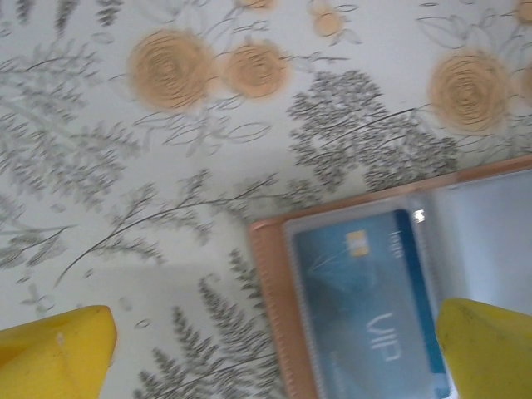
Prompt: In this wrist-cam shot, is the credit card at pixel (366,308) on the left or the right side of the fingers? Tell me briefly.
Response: Right, no doubt.

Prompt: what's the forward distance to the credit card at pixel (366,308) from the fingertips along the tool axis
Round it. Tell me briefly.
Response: 4 cm in the pointing direction.

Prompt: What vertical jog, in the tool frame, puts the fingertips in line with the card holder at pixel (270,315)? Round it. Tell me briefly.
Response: Shift 4 cm down.

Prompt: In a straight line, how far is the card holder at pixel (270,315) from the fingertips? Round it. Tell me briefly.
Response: Around 6 cm to the card holder at pixel (270,315).

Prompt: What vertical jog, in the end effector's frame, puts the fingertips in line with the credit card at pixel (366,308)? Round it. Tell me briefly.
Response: Go 3 cm down.

